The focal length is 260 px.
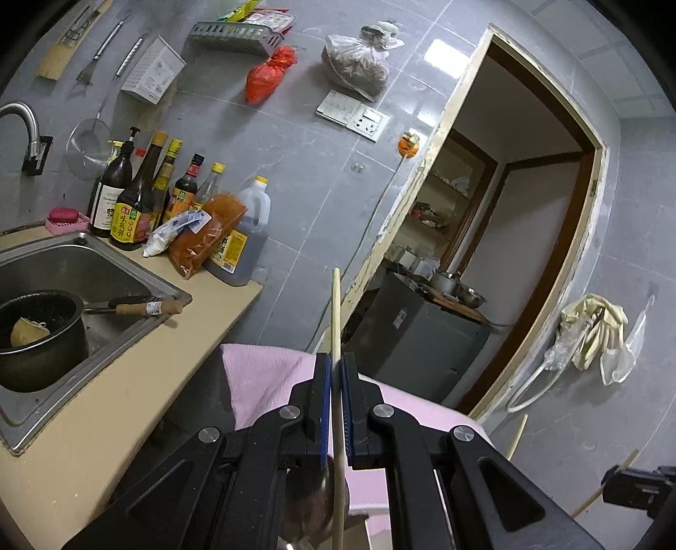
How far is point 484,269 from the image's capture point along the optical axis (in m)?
1.50

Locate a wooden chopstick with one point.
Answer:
(336, 322)

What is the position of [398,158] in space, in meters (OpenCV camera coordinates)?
(0.165, -0.347, 0.586)

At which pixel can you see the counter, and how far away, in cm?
[140, 364], 24.3 cm

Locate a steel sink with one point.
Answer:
[76,271]

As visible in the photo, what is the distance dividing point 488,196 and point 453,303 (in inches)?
45.61

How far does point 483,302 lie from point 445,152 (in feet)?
4.39

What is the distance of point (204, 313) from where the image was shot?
1.382ft

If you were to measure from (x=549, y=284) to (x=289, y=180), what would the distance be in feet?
3.30

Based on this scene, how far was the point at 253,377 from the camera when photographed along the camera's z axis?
0.38 meters

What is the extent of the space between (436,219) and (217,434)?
2.14 meters

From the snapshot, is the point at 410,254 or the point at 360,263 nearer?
the point at 360,263

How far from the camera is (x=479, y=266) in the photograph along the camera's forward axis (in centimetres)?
158.1

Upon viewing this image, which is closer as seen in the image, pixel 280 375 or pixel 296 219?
pixel 280 375

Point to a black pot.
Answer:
(38, 334)

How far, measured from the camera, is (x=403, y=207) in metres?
0.64

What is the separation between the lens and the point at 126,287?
0.36m

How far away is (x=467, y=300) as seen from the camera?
125.5 centimetres

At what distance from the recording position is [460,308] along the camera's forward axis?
1171 millimetres

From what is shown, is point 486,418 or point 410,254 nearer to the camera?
point 486,418

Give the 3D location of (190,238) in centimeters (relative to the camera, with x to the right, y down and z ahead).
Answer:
(-31.0, -12.1, 49.4)
